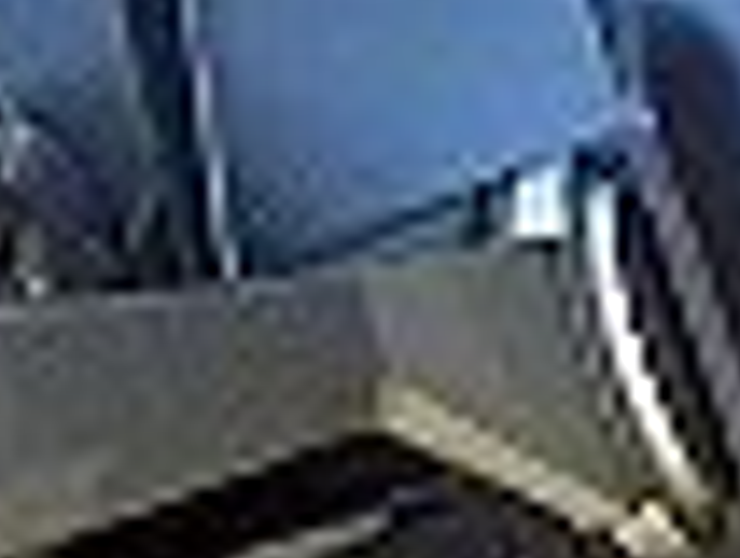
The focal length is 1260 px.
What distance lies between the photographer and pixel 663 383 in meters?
0.341

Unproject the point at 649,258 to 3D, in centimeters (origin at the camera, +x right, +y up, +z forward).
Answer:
(8.2, 0.6, 36.1)

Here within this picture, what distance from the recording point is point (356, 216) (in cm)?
52.2

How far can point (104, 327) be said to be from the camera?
7.51 inches

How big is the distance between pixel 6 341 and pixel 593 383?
187 millimetres

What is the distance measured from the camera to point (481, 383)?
294 millimetres

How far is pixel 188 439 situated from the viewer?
0.206 meters

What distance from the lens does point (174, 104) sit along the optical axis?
0.574m

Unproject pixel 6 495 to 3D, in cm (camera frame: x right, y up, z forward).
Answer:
(-4.6, -2.8, 16.9)

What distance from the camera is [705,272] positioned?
14.65 inches

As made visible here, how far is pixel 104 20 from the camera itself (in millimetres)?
582

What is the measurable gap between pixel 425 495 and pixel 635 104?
0.502 ft

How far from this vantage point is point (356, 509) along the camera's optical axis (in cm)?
32.1

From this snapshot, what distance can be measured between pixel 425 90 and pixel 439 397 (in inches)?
9.83

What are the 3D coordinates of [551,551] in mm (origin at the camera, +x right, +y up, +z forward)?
(46, -68, 315)

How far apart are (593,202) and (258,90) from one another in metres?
0.249

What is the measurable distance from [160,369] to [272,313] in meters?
0.037
